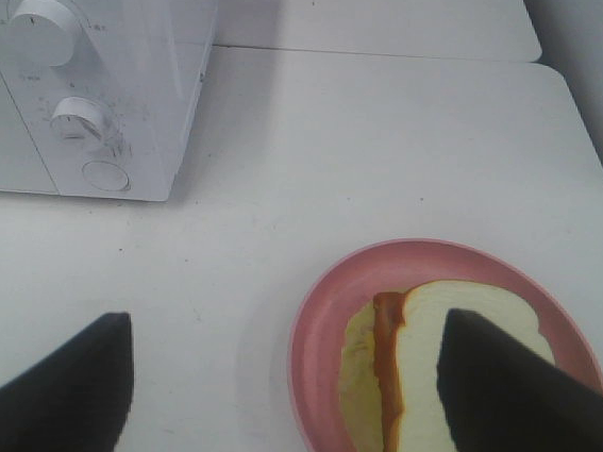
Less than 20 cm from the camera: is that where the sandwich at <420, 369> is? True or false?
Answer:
false
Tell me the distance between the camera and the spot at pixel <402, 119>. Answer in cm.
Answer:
It's roughly 54.4 cm from the lens.
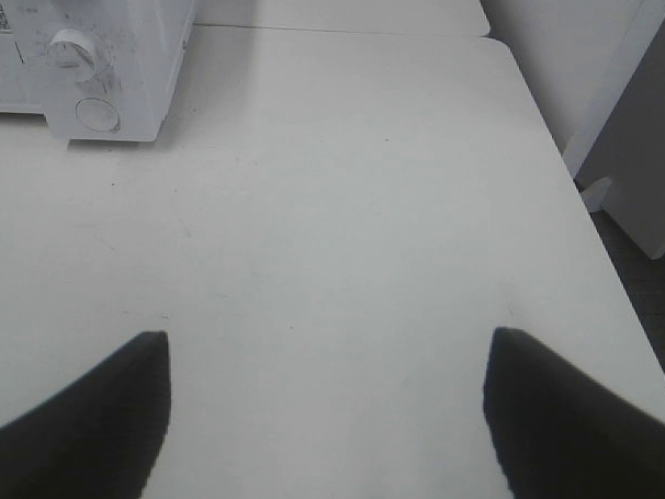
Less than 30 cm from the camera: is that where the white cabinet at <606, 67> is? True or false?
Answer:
false
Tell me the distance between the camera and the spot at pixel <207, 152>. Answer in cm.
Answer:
It's roughly 52.6 cm from the lens.
